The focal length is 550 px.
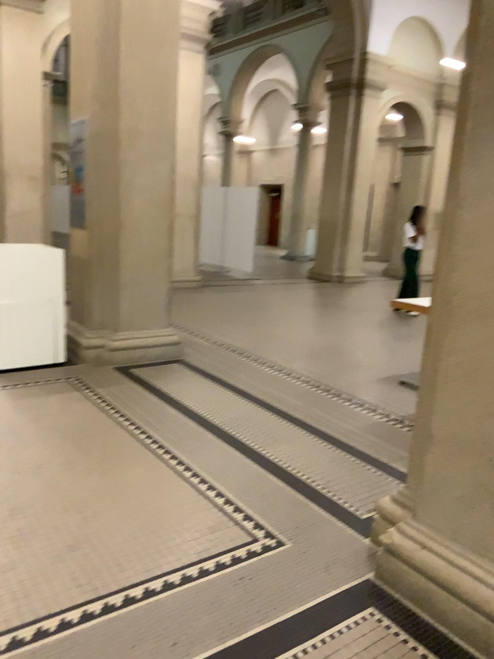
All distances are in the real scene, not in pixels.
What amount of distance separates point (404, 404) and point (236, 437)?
1.54 meters

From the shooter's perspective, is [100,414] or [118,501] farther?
[100,414]

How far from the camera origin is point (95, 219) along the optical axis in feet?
16.3

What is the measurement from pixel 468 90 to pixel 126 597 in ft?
7.08

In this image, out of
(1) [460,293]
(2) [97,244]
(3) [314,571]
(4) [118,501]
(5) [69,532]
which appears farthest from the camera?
(2) [97,244]

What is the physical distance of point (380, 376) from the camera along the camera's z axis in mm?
4848

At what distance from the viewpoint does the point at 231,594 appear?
81.3 inches

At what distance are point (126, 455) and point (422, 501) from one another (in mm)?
1700

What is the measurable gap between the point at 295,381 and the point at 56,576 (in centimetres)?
290

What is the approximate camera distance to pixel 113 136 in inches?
184

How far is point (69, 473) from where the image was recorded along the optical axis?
2.89 meters

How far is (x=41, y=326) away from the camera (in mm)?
4582

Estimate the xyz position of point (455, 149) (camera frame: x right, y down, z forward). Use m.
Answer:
(0.74, -0.63, 1.96)

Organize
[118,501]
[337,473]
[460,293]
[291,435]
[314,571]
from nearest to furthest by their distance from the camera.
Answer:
[460,293] → [314,571] → [118,501] → [337,473] → [291,435]

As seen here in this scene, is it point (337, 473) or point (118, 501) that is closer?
point (118, 501)

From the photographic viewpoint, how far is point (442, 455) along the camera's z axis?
78.8 inches

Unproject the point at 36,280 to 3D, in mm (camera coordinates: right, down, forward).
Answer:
(-1739, -385, 4504)

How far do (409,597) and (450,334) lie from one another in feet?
3.28

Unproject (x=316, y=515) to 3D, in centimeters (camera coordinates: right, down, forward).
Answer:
(33, 90, 265)

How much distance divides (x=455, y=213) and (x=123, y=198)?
3376 mm

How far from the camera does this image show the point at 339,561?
90.5 inches

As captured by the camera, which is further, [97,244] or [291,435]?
[97,244]

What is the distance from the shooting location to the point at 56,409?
3779 millimetres
